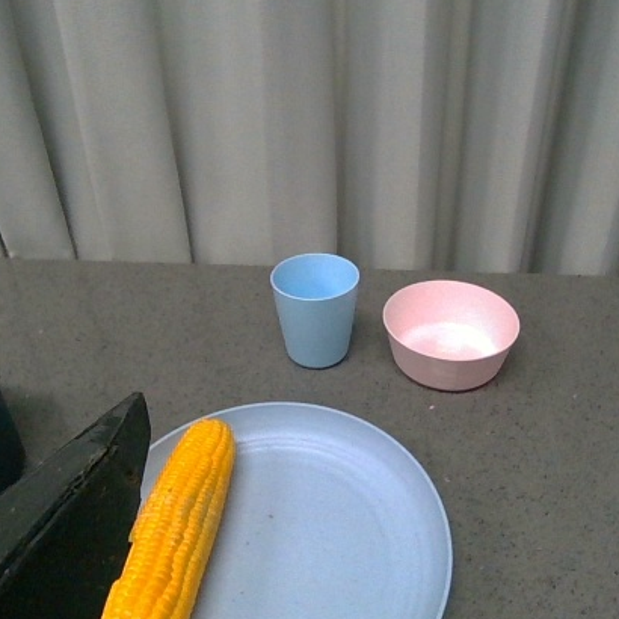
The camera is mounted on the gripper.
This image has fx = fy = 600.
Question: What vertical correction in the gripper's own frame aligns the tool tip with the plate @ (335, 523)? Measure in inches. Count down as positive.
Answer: 11

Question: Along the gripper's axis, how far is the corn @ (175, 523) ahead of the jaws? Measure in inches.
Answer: 6

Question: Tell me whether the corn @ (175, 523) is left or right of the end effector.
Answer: left

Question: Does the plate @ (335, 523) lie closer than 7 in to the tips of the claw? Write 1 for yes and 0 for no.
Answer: 0

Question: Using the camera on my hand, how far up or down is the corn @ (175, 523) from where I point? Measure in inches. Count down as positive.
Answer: 9

